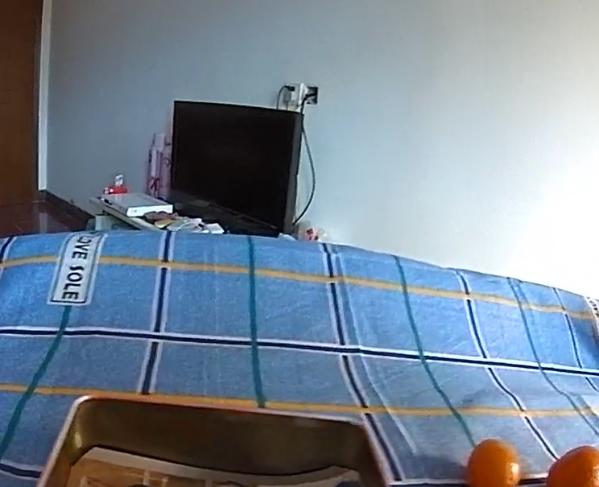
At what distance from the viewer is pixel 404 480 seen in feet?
0.876

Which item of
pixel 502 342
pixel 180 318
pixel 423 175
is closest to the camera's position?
pixel 180 318

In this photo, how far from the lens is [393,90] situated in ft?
5.204

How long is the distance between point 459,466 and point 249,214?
64.08 inches

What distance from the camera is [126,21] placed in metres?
2.740

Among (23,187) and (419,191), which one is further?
(23,187)

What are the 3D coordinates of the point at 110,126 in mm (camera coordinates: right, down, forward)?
(-1179, -808, 3019)

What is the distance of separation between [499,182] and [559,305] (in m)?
0.901

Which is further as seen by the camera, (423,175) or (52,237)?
(423,175)

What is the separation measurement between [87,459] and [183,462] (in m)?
0.052

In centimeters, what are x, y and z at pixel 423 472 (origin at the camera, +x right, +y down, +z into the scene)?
(8.4, 13.4, 27.7)

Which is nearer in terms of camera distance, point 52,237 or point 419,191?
point 52,237

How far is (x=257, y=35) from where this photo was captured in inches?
78.44

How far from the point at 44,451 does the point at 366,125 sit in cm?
159.2

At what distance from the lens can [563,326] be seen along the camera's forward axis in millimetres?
524

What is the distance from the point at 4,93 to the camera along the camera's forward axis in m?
3.567

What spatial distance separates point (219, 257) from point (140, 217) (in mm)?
1716

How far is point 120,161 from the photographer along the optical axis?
2.946m

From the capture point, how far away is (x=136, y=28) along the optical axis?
2.678m

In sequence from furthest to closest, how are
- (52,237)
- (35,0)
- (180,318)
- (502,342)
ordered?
(35,0) > (502,342) > (52,237) > (180,318)

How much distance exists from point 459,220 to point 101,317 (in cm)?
129.0

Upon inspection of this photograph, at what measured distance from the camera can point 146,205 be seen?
85.65 inches

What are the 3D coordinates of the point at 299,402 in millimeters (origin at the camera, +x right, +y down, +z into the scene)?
(2, 108, 329)
